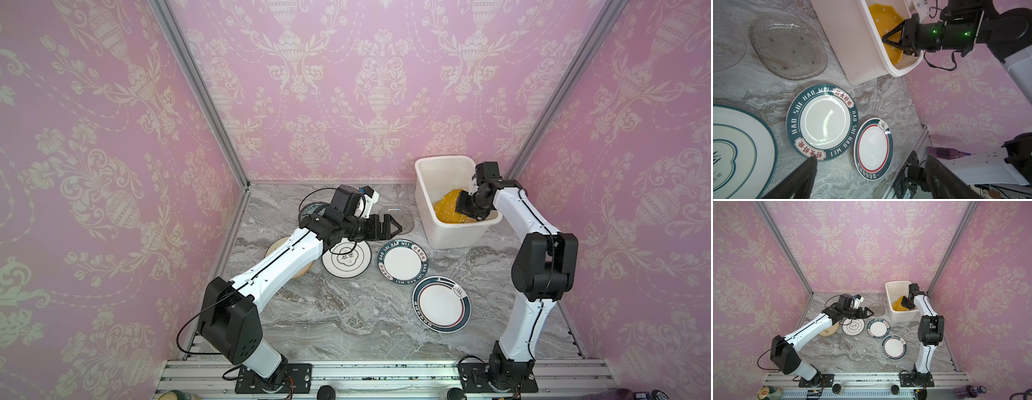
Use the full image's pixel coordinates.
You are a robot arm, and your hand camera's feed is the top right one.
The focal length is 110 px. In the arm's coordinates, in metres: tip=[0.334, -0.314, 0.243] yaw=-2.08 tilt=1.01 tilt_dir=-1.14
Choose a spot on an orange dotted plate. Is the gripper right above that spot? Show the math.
Orange dotted plate: at (885, 20)
Spot straight below the gripper: (804, 143)
Error right in the image ≈ 0.135 m
Error up in the image ≈ 0.320 m
Image right, in the arm's axes = (cos(yaw), sin(yaw)) = (cos(-2.08), sin(-2.08)) = (-0.487, -0.873)
Image up, in the arm's axes = (-sin(yaw), cos(yaw)) = (0.873, -0.487)
Move = error right * image right + error up * image up = 0.135 * (-0.487, -0.873) + 0.320 * (0.873, -0.487) = (0.214, -0.274) m
New position = tip + move = (0.334, -0.314) + (0.214, -0.274) = (0.548, -0.588) m
Distance to move = sqrt(0.214^2 + (-0.274)^2) = 0.348 m
Lined up (within 0.02 m)? 0.348 >= 0.02, so no
